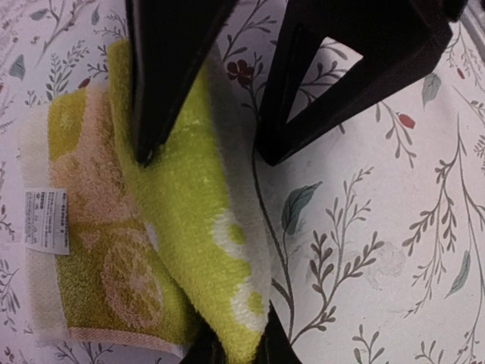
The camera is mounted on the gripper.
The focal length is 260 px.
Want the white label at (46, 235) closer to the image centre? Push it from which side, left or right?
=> left
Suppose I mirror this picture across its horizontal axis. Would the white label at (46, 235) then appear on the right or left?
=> left
